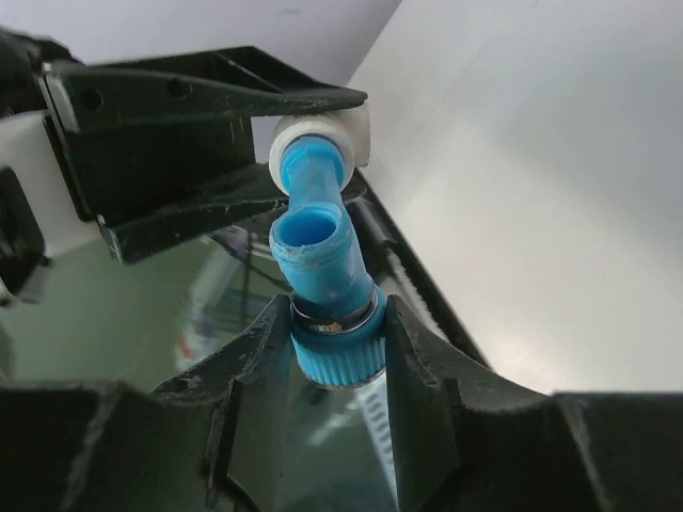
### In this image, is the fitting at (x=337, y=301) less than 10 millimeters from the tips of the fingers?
nope

